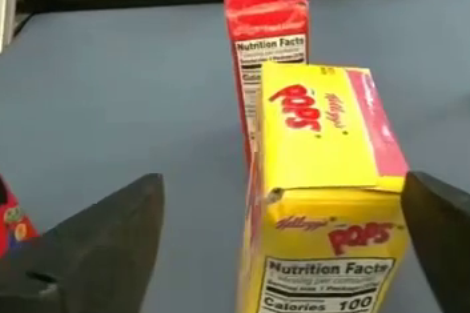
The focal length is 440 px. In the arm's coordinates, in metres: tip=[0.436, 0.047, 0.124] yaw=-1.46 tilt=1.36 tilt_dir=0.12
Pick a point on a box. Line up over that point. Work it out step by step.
Box: at (325, 231)
Going straight down, the gripper lands at: (295, 196)
Offset right in the picture ≈ 0.007 m
Offset up in the picture ≈ -0.005 m
Picture right, in the arm's axes = (cos(yaw), sin(yaw)) = (cos(-1.46), sin(-1.46)) = (0.111, -0.994)
Picture up, in the arm's axes = (-sin(yaw), cos(yaw)) = (0.994, 0.111)
Move = offset right × picture right + offset up × picture up = 0.007 × (0.111, -0.994) + (-0.005) × (0.994, 0.111) = (-0.004, -0.008) m
New position = tip + move = (0.436, 0.047) + (-0.004, -0.008) = (0.432, 0.039) m
Length of the move = √((-0.004)² + (-0.008)²) = 0.009 m
Lined up already (within 0.02 m)? 0.009 < 0.02, so yes
